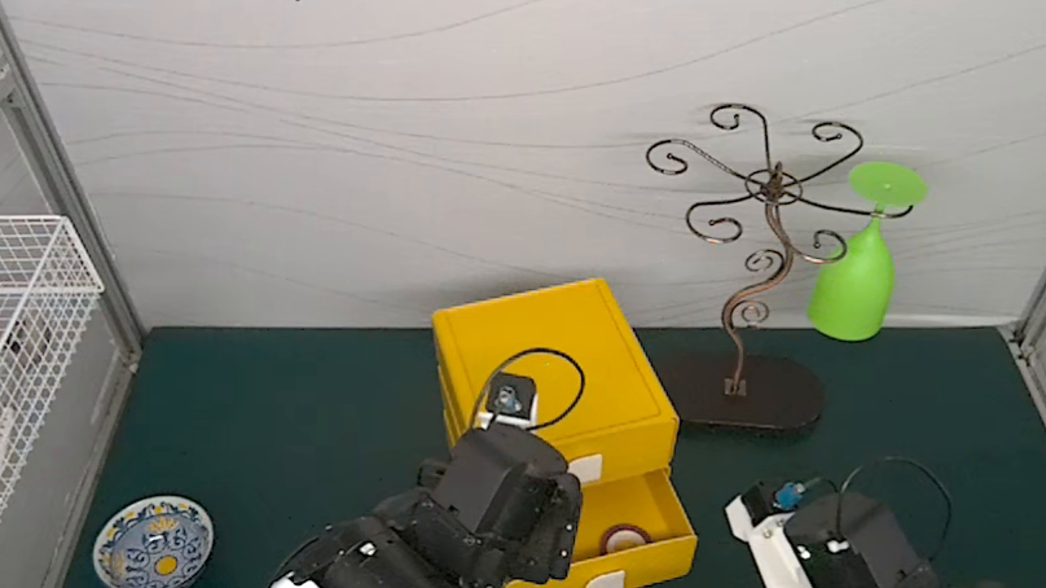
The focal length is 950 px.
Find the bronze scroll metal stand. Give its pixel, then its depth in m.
(730, 387), 1.154 m
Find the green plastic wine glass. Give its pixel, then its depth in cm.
(849, 294), 97.5 cm
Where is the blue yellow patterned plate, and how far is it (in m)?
(153, 548), 1.016 m
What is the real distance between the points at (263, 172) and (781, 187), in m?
0.583
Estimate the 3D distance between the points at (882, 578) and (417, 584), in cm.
28.7
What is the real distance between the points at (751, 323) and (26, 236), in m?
0.720
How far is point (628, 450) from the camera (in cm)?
85.9
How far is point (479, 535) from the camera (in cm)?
55.7
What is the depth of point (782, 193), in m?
0.929
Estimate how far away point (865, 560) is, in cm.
58.3
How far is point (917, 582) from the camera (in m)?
0.600
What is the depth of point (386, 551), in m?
0.537
